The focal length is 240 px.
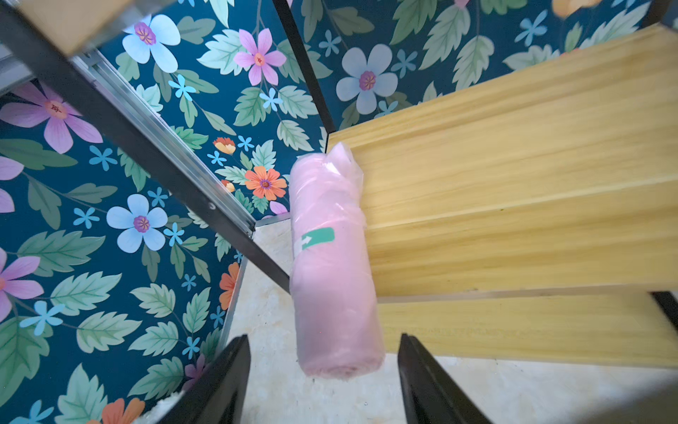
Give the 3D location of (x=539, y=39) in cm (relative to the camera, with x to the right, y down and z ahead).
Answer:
(27.0, -20.8, 30.1)

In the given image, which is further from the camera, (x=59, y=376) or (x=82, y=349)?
(x=82, y=349)

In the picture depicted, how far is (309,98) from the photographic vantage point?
0.36 m

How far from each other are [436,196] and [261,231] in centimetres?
41.9

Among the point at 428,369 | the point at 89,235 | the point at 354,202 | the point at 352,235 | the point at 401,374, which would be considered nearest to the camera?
the point at 428,369

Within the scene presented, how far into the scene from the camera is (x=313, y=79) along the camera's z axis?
254mm

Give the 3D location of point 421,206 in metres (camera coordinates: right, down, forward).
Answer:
(0.073, -0.005, 0.185)

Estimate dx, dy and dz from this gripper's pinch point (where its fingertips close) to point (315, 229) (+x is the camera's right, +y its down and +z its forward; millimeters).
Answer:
(-8, -42, 46)

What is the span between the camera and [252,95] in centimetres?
36.5

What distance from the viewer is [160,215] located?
1.338 feet

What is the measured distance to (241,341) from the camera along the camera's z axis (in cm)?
9.3

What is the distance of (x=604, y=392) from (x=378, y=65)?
39.9 cm

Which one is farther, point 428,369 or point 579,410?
point 579,410

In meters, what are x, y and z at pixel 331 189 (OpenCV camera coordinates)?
(0.002, -0.015, 0.160)

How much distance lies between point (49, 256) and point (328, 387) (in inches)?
14.44

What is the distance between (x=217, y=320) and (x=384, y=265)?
41.8 cm

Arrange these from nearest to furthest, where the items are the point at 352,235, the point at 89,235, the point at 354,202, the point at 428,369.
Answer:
the point at 428,369, the point at 352,235, the point at 354,202, the point at 89,235

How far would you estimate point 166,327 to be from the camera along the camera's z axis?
0.38m

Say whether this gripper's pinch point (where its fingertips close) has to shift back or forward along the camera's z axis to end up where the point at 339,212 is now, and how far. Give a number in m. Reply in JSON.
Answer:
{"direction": "forward", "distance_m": 0.053}

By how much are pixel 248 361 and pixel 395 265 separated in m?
0.11

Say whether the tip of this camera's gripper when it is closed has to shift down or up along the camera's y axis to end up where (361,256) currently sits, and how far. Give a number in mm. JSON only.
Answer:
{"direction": "up", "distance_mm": 28}

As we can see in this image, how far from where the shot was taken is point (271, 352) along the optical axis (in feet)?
1.15

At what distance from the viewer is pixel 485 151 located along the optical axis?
192 mm

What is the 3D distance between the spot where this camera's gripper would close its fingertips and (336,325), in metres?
0.01

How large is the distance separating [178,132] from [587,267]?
52.4cm

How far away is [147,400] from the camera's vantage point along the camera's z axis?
0.34m

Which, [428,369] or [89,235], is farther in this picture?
[89,235]
